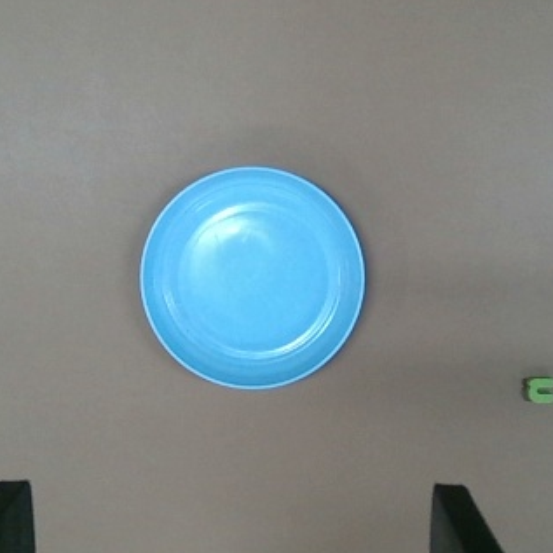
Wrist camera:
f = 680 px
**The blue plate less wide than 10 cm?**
No.

